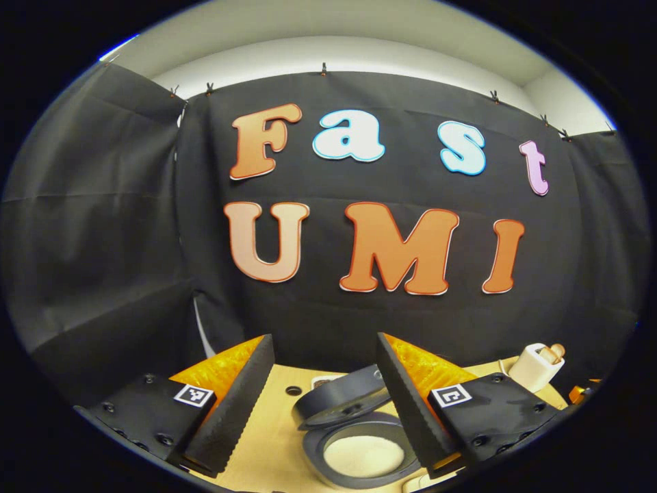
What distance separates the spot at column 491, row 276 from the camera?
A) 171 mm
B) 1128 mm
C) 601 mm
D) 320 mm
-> C
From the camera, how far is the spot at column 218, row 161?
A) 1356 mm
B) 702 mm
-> B
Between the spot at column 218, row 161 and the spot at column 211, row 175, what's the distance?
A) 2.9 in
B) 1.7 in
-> A
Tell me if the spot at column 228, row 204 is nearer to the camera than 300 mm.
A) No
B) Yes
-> A
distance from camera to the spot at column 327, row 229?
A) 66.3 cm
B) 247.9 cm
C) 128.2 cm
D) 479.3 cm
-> A
